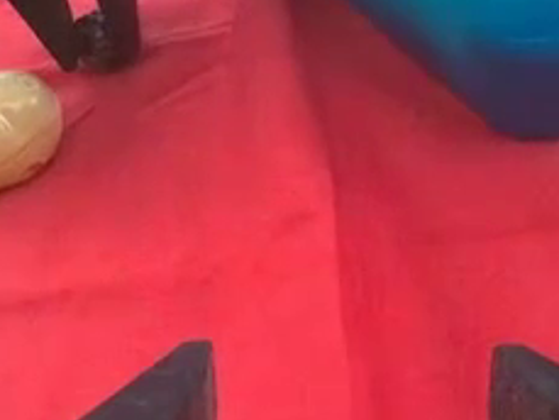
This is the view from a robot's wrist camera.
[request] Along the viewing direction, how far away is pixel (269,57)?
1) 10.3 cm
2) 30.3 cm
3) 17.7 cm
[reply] 2)
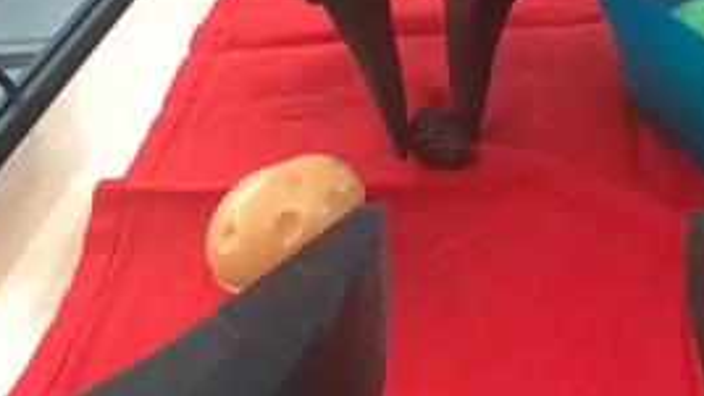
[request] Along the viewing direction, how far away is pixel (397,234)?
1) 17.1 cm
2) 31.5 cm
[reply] 2)
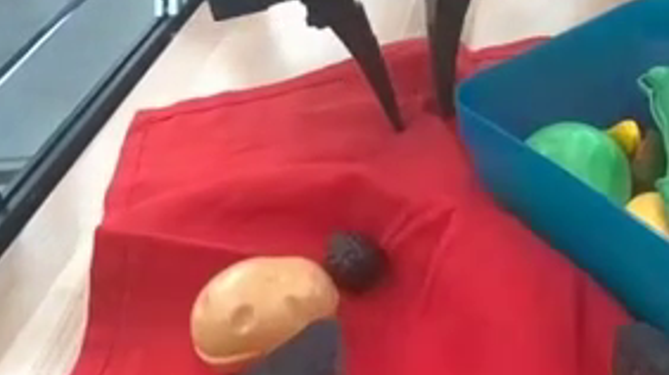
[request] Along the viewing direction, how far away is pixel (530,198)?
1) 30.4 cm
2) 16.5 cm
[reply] 1)
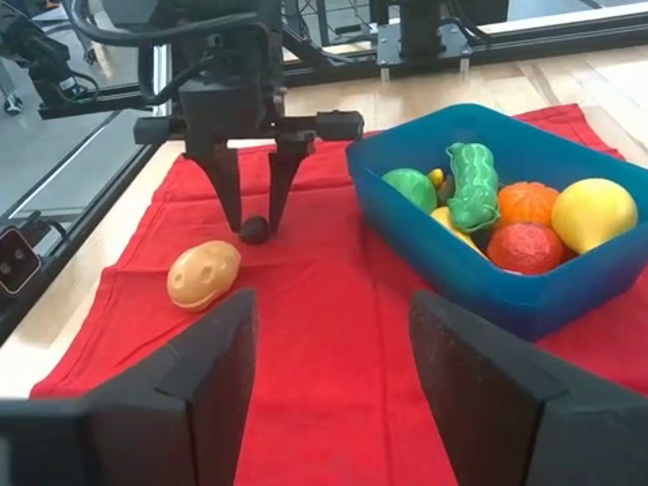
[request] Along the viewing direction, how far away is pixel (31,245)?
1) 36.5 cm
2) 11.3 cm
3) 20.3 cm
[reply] 1)
